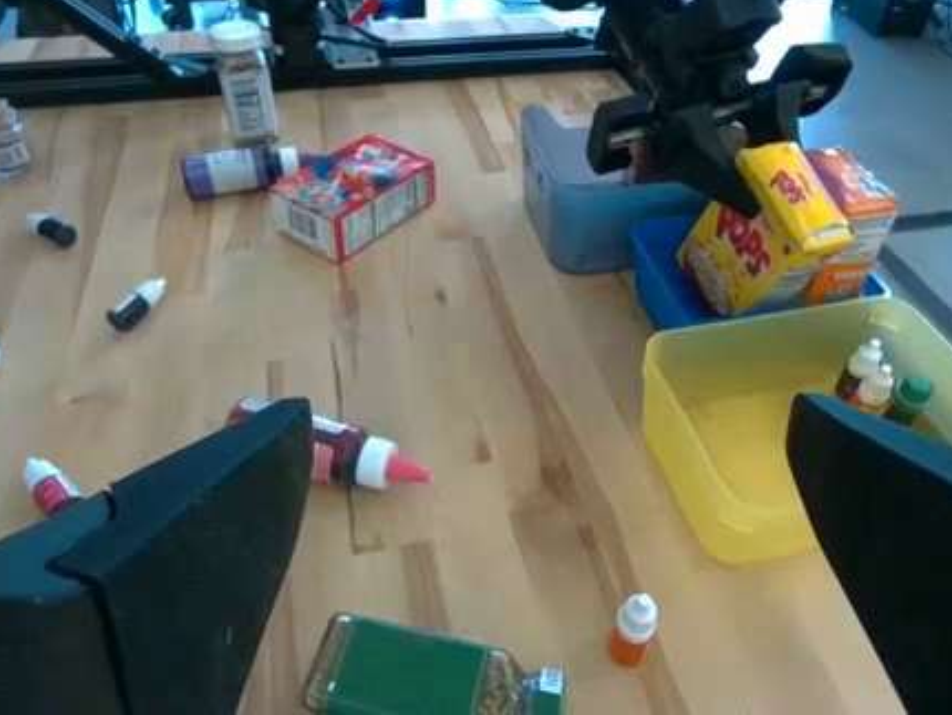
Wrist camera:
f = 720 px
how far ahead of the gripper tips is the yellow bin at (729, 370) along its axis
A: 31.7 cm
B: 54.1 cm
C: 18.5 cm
A
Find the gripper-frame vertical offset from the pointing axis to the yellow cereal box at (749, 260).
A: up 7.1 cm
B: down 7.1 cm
B
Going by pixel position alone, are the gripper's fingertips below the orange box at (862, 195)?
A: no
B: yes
B
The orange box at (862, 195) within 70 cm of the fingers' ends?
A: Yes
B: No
A
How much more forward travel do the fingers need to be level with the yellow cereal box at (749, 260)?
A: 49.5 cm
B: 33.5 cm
B
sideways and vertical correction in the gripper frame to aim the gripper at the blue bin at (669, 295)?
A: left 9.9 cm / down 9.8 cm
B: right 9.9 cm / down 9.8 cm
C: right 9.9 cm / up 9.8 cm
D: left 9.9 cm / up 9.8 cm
B
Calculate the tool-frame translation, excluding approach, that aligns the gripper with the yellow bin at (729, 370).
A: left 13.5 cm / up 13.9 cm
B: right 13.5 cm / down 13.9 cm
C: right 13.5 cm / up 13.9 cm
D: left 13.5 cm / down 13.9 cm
B
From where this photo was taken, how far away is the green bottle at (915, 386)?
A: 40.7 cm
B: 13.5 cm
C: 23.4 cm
A
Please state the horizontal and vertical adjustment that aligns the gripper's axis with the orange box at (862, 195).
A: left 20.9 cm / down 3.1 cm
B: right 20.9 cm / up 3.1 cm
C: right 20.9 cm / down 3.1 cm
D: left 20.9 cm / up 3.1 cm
C
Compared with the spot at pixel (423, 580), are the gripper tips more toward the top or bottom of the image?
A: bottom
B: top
B
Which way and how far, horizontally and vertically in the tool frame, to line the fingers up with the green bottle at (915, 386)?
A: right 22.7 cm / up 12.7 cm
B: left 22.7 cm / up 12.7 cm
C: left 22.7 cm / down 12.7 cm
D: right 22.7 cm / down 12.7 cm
D
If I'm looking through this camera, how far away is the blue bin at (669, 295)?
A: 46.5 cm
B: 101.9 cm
A
